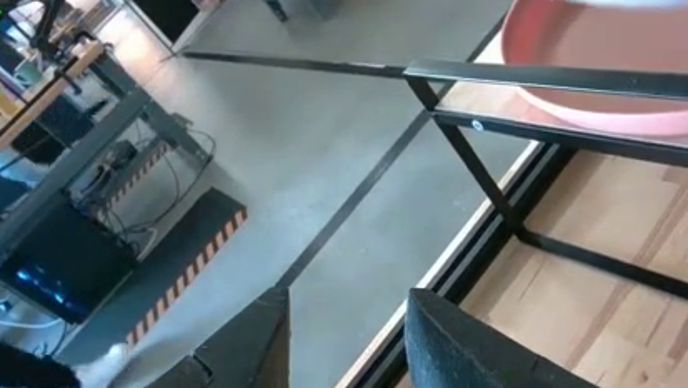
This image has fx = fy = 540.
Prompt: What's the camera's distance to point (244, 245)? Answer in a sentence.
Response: The distance between the lens and point (244, 245) is 231.9 cm.

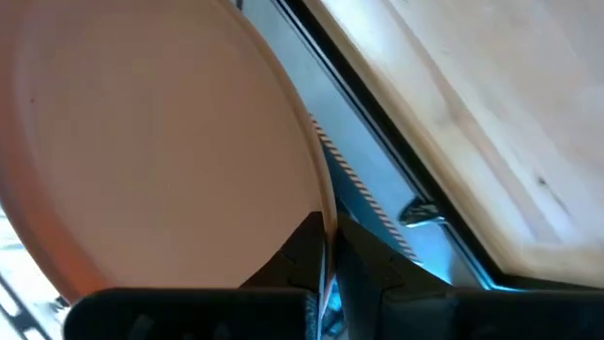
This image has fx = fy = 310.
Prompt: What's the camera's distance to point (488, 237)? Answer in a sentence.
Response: The distance between the lens and point (488, 237) is 35.5 cm.

